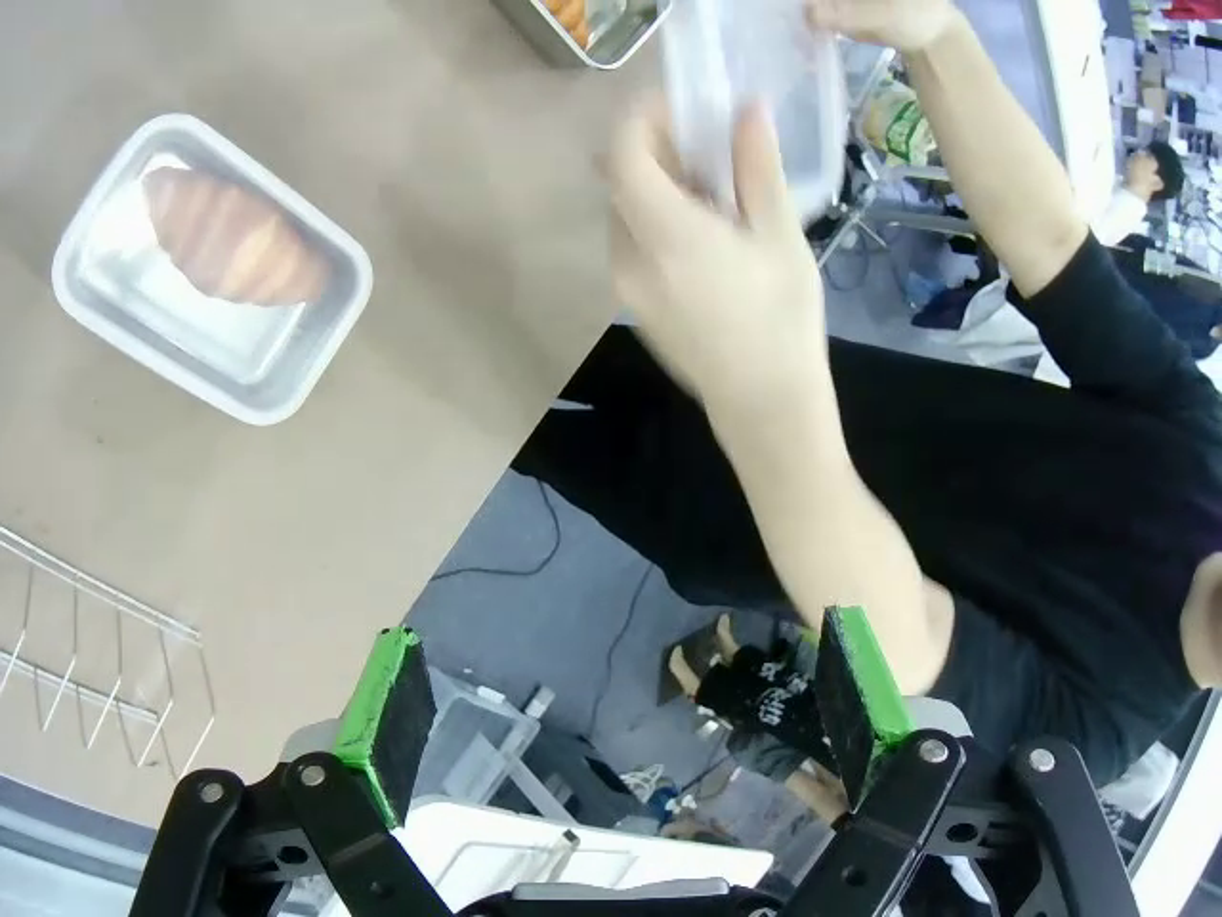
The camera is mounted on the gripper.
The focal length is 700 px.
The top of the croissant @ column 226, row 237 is 0.049 meters above the table.
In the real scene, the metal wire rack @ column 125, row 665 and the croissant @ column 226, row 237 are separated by 0.328 meters, point to point.
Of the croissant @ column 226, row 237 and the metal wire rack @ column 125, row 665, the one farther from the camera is the metal wire rack.
